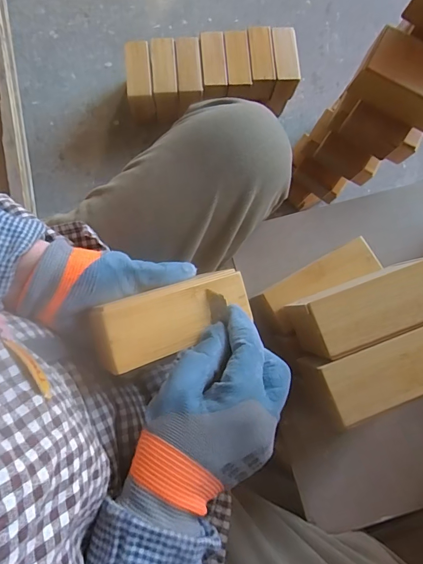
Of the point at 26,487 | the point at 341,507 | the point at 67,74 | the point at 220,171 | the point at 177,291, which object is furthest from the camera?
the point at 67,74

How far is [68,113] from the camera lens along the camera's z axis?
2.864 feet

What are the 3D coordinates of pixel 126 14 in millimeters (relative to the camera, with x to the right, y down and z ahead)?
(-222, -693, 922)

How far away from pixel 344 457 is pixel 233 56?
74.5 centimetres

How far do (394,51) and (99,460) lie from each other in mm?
520

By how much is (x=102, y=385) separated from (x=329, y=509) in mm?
294

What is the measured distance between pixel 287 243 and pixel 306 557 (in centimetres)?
31.8

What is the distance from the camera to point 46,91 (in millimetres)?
866

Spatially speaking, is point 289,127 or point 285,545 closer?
point 285,545

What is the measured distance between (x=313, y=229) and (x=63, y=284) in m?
0.311

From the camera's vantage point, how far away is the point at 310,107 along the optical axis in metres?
0.908

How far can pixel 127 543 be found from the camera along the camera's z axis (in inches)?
9.41

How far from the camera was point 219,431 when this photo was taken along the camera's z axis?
25.5 cm

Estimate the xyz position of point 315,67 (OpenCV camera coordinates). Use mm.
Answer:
(262, -539, 911)

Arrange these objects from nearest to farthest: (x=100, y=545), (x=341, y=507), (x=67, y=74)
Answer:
1. (x=100, y=545)
2. (x=341, y=507)
3. (x=67, y=74)

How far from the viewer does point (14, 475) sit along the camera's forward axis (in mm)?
171

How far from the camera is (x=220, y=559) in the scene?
0.366 metres

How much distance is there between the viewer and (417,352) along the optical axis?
1.052 feet

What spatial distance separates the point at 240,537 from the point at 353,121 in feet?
1.651

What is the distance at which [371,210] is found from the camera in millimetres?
477

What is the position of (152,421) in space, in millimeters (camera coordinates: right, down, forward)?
(-40, 92, 268)

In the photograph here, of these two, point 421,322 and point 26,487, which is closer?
point 26,487
